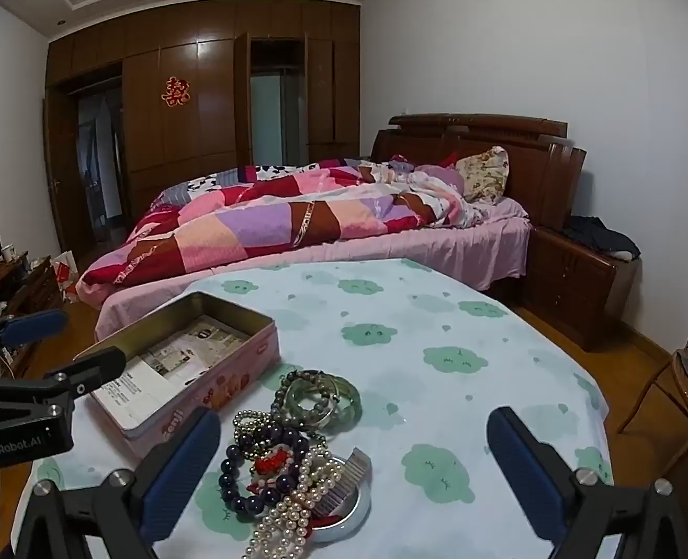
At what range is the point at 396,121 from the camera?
2.696 m

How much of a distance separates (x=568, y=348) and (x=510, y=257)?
0.536m

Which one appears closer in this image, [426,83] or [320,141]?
[426,83]

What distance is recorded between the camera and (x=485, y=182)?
160.8cm

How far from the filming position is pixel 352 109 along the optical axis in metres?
3.415

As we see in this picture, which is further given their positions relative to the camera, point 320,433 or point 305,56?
point 305,56

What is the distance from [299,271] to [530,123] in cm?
177.3

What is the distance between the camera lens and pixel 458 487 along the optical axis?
7.34 inches

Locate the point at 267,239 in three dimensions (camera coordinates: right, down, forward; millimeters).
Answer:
(-254, -134, 1041)

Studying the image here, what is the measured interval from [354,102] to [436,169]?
2.271 m

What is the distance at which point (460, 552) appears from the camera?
0.136 metres

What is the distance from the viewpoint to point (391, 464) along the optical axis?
215 mm

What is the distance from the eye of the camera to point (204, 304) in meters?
0.402

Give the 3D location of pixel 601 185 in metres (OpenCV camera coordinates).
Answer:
(1.395, -0.571, 1.282)

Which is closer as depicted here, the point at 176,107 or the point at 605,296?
the point at 605,296

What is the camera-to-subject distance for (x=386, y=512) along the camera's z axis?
0.174 metres

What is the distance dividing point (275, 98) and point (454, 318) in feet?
13.837

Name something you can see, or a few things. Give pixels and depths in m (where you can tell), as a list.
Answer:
- bed (308, 223): 1.114 m
- cluttered low cabinet (0, 296)
- table (465, 327): 0.379 m
